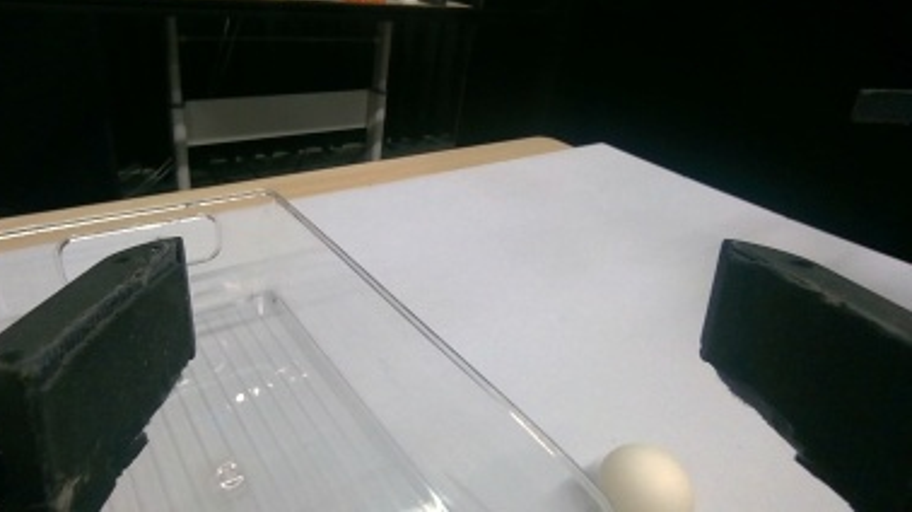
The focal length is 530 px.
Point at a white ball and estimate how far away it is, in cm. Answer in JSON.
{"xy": [642, 479], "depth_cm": 22.5}
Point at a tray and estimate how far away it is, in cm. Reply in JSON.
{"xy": [326, 414], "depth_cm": 28.0}
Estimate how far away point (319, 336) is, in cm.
33.3
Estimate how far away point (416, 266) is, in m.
0.42
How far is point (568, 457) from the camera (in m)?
0.27
